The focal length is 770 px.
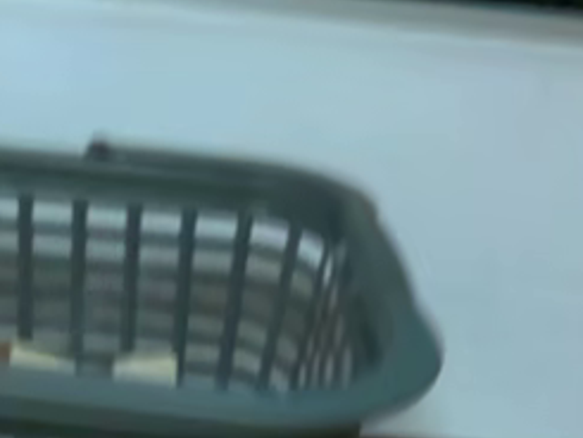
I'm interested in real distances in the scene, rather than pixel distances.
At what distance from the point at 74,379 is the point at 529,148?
46.7 cm

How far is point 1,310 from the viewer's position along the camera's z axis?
534mm

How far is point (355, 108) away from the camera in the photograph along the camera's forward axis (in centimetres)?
61.0

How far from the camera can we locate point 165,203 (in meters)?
0.495

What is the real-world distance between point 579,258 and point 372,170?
7.54 inches

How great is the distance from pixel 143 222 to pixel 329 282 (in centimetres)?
14.3

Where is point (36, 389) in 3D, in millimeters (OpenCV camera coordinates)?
(-84, 56, 245)

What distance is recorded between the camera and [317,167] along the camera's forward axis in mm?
625

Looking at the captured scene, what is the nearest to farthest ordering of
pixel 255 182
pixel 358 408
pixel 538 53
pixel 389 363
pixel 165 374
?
pixel 358 408 < pixel 389 363 < pixel 255 182 < pixel 165 374 < pixel 538 53

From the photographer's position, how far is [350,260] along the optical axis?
1.276ft

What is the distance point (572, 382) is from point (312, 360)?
34.1 cm

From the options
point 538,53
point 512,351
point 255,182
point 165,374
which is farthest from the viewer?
point 512,351

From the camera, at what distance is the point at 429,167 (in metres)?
0.628

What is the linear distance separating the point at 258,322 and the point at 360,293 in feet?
0.595

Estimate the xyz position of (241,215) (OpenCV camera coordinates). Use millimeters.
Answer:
(-33, -1, 495)

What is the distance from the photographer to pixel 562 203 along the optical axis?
64.1 cm

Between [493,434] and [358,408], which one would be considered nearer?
[358,408]

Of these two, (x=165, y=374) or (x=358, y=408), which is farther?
(x=165, y=374)

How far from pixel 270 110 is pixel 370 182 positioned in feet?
0.324

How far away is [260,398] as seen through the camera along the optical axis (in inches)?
9.83

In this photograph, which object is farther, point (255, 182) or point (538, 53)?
point (538, 53)

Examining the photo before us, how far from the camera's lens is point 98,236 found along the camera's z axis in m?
0.520

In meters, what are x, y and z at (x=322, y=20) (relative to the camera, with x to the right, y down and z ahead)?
(0.022, -0.146, 0.589)
